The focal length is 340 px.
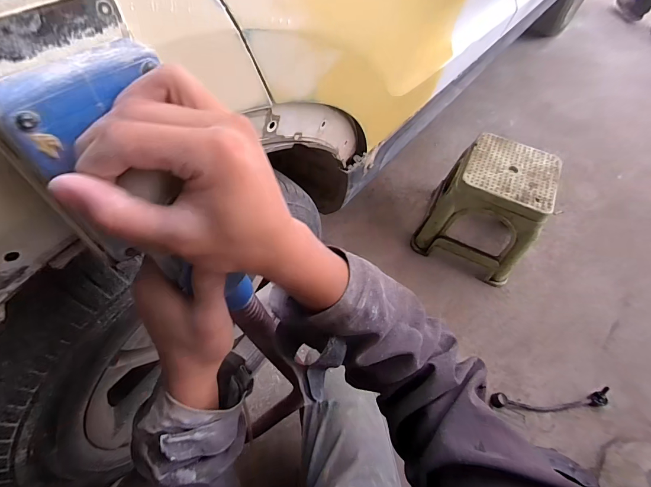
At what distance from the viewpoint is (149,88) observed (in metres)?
0.17

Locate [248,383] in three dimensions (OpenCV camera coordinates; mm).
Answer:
(-69, 127, 304)

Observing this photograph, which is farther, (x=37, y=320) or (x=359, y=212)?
(x=359, y=212)

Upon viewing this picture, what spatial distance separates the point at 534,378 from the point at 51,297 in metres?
1.12

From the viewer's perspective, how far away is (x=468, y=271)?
1088 mm

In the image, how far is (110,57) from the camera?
169 mm

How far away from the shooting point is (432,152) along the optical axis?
4.624 ft

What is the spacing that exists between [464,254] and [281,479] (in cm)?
81.6

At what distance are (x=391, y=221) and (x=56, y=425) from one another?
102.2cm

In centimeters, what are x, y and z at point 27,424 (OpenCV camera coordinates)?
(-32.7, 19.9, 36.8)

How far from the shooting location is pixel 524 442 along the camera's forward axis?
0.30 metres

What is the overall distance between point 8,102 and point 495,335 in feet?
3.75

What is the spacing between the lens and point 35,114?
0.15 metres

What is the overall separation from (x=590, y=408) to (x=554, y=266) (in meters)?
0.43

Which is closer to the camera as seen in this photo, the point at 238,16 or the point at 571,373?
the point at 238,16

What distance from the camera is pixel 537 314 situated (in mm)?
1079

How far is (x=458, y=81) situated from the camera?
1081 millimetres

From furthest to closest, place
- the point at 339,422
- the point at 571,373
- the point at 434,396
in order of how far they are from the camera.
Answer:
the point at 571,373 → the point at 339,422 → the point at 434,396

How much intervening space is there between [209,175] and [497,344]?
3.557ft

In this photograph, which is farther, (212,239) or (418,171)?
(418,171)

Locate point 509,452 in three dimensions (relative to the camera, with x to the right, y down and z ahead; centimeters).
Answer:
(15.5, 17.7, 28.3)

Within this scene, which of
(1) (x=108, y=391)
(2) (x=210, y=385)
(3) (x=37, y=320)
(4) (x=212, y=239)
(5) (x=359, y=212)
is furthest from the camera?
(5) (x=359, y=212)

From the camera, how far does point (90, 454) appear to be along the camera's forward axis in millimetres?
480
